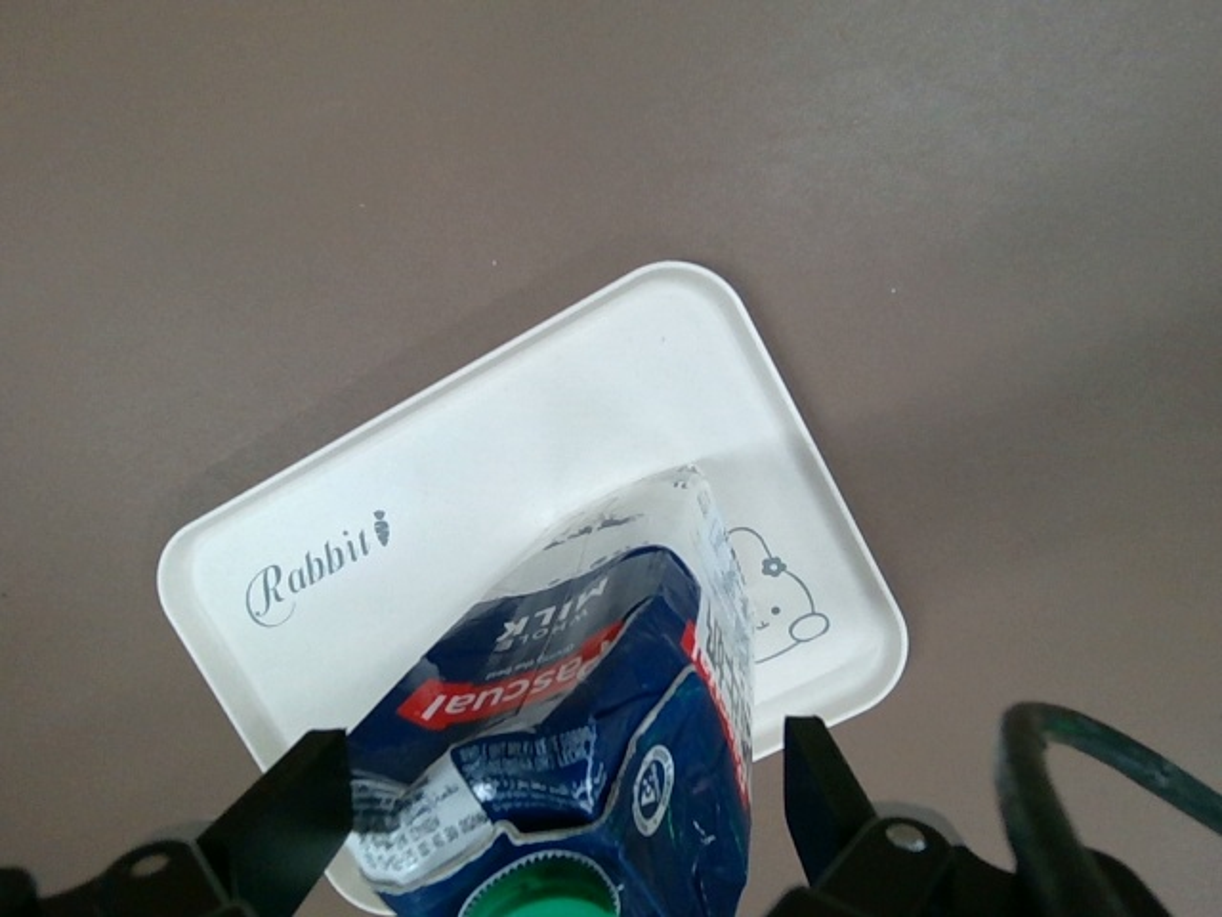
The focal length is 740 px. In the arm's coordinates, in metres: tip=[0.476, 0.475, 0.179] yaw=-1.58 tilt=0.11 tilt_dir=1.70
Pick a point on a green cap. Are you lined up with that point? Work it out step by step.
Green cap: at (554, 883)
Going straight down, the gripper lands at: (567, 730)
Gap right in the image ≈ 0.006 m
Gap up in the image ≈ -0.002 m
Image right, in the arm's axes = (cos(yaw), sin(yaw)) = (cos(-1.58), sin(-1.58)) = (-0.009, -1.000)
Image up, in the arm's axes = (-sin(yaw), cos(yaw)) = (1.000, -0.009)
Move = gap right · image right + gap up · image up = 0.006 · (-0.009, -1.000) + (-0.002) · (1.000, -0.009) = (-0.002, -0.006) m
New position = tip + move = (0.476, 0.475) + (-0.002, -0.006) = (0.474, 0.469) m
Length of the move = √((-0.002)² + (-0.006)²) = 0.006 m
Lined up (within 0.02 m)? 0.006 < 0.02, so yes
